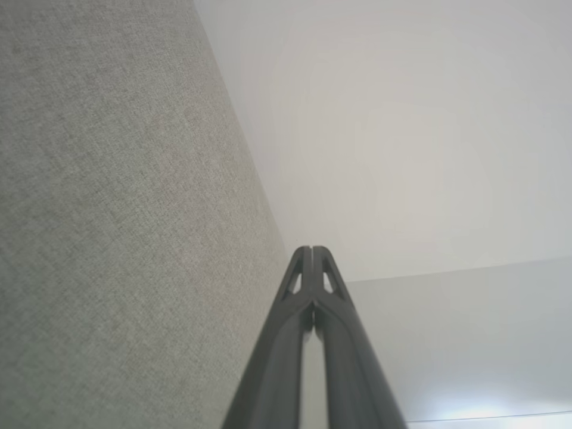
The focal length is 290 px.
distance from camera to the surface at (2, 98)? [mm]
127 mm
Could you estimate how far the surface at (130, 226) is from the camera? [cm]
18.1 cm
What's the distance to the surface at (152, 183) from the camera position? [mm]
202 mm
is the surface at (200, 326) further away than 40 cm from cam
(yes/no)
No
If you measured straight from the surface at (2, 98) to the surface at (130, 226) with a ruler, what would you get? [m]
0.081 m
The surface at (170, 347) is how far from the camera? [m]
0.193 m
